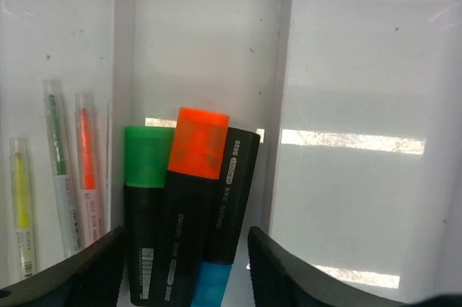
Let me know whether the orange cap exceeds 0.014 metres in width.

Yes.

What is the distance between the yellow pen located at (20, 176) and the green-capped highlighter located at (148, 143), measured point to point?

Roughly 0.083 metres in a straight line.

